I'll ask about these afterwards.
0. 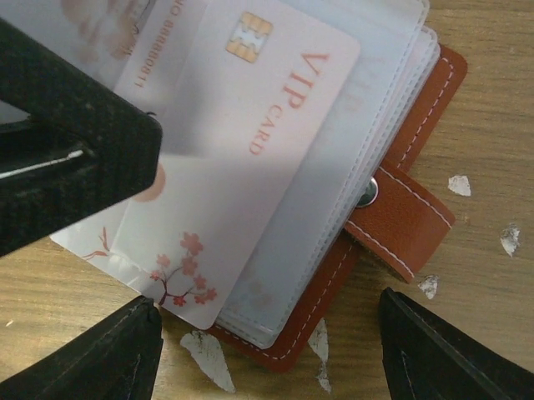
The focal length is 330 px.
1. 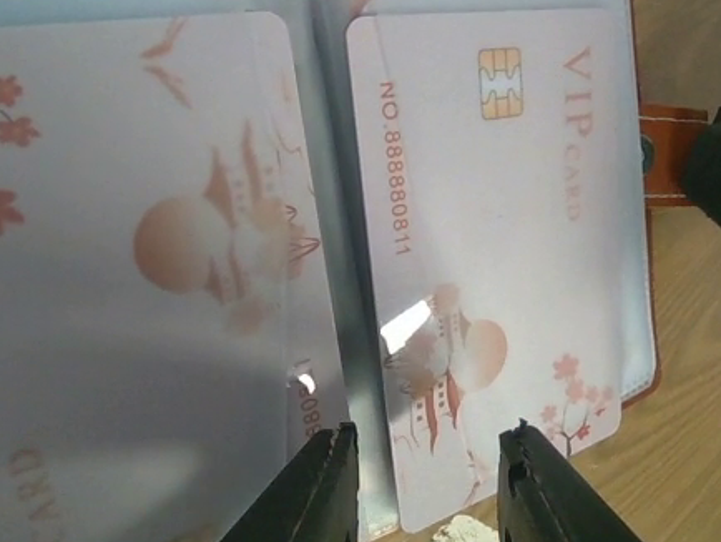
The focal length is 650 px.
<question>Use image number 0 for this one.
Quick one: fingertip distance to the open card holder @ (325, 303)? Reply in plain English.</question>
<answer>From the end effector fingertips to the open card holder @ (325, 303) it is 1.7 cm.</answer>
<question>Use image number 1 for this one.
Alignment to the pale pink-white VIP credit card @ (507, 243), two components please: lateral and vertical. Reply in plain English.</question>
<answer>To face the pale pink-white VIP credit card @ (507, 243) head-on, the hand should translate 1.4 cm right and 2.2 cm up.</answer>
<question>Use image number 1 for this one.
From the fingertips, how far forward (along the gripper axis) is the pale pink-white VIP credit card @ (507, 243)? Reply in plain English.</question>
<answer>The remaining forward travel before the fingers are even with the pale pink-white VIP credit card @ (507, 243) is 3.0 cm.</answer>
